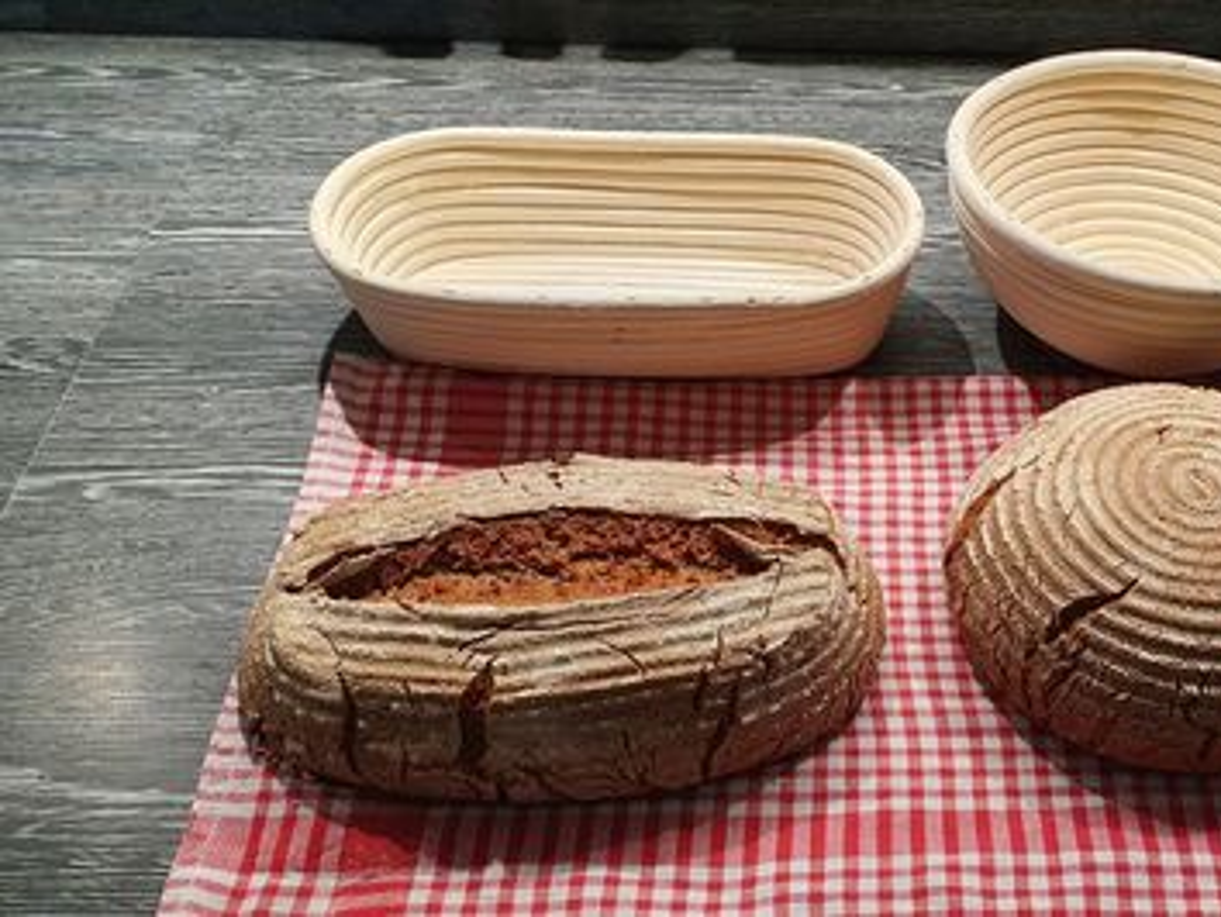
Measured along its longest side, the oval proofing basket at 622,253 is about 29.5 centimetres.
